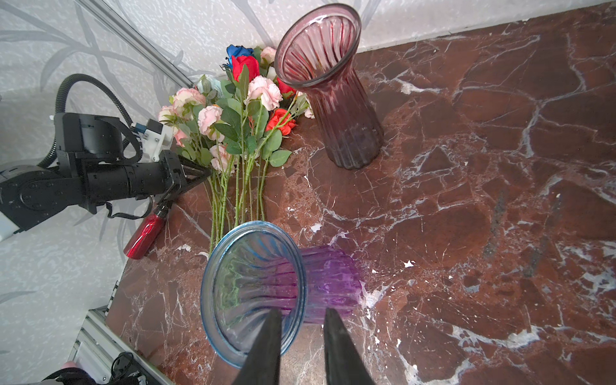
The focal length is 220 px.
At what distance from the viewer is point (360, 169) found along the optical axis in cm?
38.8

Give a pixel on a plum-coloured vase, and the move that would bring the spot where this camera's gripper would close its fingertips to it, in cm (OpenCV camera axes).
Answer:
(343, 110), offset (5.6, -14.9, 17.9)

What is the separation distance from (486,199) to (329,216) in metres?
0.231

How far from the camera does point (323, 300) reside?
1.014 feet

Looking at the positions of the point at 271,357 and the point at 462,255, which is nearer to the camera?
the point at 271,357

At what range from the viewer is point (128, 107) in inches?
25.91

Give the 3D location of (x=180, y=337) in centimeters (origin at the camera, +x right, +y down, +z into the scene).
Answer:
(-25.2, 28.5, 45.9)

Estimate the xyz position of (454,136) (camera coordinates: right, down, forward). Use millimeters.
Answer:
(246, -86, 344)

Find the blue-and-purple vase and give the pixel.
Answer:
(333, 280)

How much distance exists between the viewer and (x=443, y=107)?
36.4 cm

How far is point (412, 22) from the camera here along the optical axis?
0.422 meters

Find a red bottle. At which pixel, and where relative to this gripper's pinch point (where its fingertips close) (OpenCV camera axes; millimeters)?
(146, 233), offset (-393, 43, 464)

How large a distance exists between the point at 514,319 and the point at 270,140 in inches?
18.03

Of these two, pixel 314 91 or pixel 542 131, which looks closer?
pixel 314 91

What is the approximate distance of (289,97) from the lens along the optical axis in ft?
1.570

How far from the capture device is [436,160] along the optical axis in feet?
1.133

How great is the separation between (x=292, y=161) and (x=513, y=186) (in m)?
0.358

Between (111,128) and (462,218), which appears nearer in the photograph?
(462,218)

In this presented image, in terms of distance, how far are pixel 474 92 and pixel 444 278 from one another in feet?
0.917

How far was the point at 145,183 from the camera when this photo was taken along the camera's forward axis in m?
0.379
